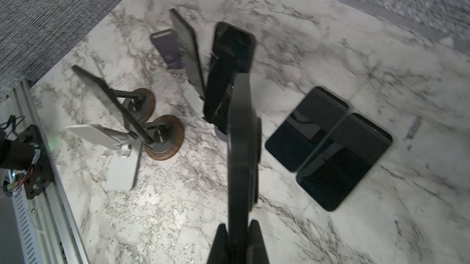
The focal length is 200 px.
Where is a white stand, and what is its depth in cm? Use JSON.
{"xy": [118, 142], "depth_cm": 37.0}
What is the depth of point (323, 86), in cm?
36.2
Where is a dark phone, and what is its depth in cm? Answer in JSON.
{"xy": [233, 41], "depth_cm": 25.7}
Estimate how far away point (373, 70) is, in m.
0.347
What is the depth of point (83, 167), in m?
0.453
